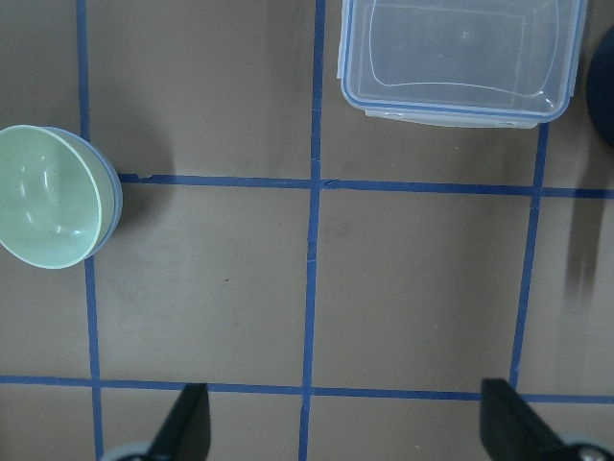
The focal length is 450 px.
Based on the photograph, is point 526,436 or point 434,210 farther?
point 434,210

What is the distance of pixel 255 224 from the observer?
47.9 centimetres

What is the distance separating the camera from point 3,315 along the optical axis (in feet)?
1.64

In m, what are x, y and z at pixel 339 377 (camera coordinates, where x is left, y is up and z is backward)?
(-0.035, -0.166, -0.508)

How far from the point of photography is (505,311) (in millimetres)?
489

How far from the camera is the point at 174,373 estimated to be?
0.51m

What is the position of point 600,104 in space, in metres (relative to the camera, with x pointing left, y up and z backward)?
(-0.290, 0.127, -0.441)

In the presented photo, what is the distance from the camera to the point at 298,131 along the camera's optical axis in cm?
46.2

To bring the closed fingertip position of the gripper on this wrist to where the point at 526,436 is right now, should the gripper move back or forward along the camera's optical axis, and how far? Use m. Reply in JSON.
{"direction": "back", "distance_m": 0.046}

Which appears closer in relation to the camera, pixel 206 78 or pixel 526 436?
pixel 526 436

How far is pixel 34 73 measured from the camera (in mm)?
458

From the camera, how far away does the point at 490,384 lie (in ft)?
0.46

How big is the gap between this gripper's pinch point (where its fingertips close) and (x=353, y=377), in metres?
0.37

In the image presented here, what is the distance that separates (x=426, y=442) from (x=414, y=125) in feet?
1.19

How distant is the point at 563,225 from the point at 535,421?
41.6cm

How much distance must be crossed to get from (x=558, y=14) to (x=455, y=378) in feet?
1.23

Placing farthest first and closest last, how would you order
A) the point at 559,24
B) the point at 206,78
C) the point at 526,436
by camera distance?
the point at 206,78, the point at 559,24, the point at 526,436

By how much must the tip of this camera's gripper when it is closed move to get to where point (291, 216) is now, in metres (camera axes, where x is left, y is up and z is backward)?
(0.030, 0.074, -0.317)

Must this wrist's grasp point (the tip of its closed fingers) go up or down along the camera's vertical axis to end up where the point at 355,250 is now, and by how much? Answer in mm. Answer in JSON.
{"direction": "up", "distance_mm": 38}

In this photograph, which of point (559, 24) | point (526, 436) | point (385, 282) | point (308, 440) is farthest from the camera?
point (308, 440)

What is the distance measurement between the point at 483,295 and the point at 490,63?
9.44 inches

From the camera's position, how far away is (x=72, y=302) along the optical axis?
0.50 meters

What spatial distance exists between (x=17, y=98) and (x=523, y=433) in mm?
536

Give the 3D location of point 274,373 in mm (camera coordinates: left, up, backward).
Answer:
(38, -161, -508)

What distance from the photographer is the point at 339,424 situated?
51.8 centimetres

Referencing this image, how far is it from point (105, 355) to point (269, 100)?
1.113 feet
